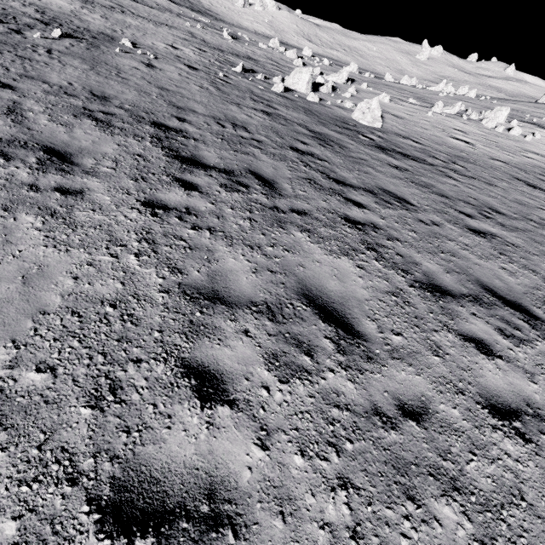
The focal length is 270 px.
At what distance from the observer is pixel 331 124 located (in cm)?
1297

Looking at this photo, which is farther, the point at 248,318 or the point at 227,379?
the point at 248,318

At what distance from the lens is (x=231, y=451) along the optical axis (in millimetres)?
2354

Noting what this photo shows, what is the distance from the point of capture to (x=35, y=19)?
13.4 meters

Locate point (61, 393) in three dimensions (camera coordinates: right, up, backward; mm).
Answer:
(-1816, -1045, -2348)

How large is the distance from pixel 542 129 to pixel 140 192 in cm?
3512

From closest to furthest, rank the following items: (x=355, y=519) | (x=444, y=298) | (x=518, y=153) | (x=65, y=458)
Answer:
(x=65, y=458), (x=355, y=519), (x=444, y=298), (x=518, y=153)

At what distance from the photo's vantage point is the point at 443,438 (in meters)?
2.94

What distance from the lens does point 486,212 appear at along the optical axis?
902cm

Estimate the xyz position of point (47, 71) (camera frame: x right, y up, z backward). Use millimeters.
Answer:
(-6864, 6112, -8305)

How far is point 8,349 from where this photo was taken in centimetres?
249

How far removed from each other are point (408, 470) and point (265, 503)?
4.71 feet

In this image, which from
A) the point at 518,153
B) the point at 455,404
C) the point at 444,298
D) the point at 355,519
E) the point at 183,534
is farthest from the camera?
the point at 518,153

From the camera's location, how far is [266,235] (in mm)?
4898

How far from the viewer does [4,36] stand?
9.98 meters

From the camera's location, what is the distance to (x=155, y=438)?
2.28 meters

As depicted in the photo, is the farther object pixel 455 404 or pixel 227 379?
pixel 455 404

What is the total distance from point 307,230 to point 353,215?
1.69 m

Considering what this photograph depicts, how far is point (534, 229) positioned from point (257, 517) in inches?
453

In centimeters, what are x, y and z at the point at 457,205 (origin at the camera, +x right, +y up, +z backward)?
(601, 217, -884)

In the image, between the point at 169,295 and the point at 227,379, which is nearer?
the point at 227,379

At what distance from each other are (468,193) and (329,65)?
38.1m

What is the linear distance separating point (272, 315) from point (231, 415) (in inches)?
52.7
